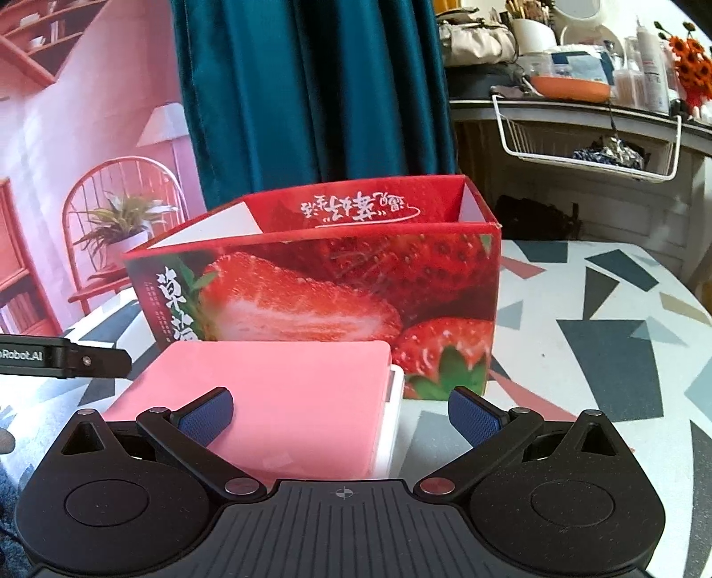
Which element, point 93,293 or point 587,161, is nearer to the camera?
point 587,161

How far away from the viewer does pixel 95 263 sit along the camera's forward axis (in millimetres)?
791

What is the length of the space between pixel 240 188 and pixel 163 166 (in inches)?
18.93

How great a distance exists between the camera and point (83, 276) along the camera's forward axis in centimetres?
77.3

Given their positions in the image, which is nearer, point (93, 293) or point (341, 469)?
point (341, 469)

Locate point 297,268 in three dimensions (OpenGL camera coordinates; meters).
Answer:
(-0.027, 0.026, -0.204)

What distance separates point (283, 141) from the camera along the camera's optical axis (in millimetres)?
512

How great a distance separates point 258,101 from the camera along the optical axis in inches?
18.22

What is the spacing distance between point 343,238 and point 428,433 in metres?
0.136

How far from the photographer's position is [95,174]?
0.709m

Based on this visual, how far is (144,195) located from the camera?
83.6cm

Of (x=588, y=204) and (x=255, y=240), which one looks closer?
(x=255, y=240)

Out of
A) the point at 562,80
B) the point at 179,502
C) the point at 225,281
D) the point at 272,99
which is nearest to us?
the point at 179,502

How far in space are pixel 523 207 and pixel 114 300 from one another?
101.5cm

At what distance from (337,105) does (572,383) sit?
54.1cm

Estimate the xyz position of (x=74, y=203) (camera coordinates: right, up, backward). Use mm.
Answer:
(-771, 310, -694)

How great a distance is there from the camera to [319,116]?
1.681ft

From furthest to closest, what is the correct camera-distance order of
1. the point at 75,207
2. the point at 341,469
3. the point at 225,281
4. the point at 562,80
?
the point at 75,207
the point at 562,80
the point at 225,281
the point at 341,469

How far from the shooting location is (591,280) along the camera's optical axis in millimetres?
337

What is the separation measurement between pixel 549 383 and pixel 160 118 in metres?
1.118

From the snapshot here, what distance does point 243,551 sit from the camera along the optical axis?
0.129 ft

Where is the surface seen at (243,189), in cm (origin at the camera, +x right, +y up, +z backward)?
(-18.9, 23.4, -59.3)

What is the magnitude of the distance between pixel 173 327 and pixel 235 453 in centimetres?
18.4
